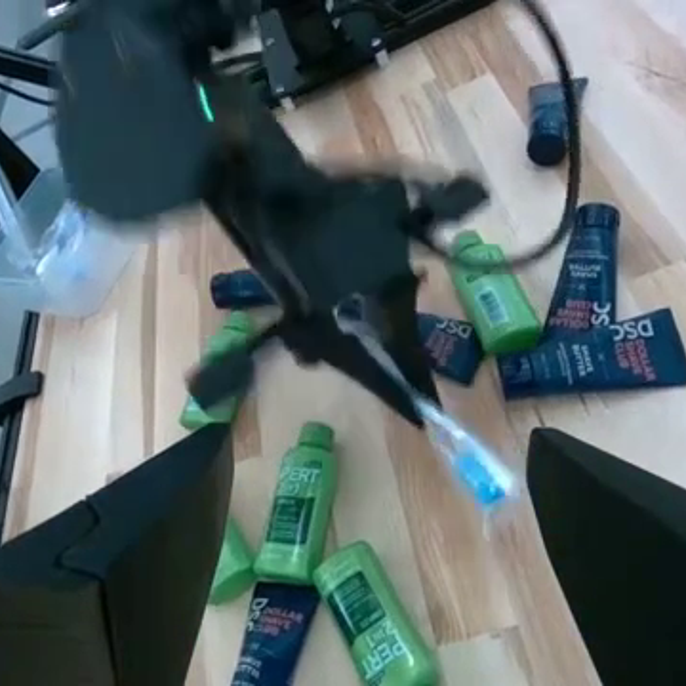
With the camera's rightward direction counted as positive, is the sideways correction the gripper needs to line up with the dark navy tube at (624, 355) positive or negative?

Positive

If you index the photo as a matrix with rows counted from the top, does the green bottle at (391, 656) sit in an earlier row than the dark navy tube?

No

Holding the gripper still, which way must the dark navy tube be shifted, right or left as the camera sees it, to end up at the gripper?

Left

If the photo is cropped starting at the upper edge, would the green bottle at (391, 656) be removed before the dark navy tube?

No

